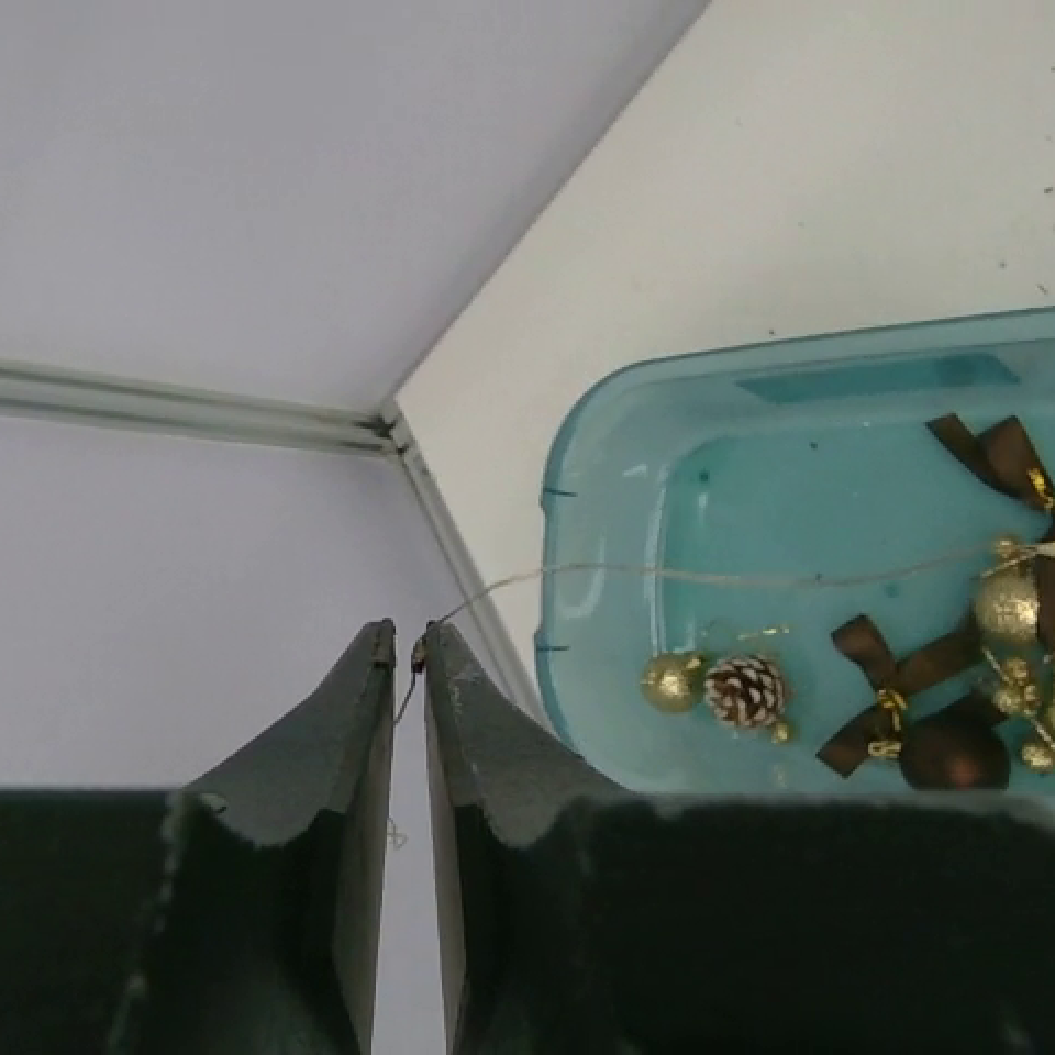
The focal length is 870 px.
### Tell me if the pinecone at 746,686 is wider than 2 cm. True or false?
true

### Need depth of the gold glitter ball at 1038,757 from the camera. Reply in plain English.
The range from the camera to the gold glitter ball at 1038,757 is 40.3 cm.

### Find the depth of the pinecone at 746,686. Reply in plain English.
The camera sees the pinecone at 746,686 at a depth of 49.9 cm.

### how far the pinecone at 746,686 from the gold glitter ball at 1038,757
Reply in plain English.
The real-world distance between the pinecone at 746,686 and the gold glitter ball at 1038,757 is approximately 14.2 cm.

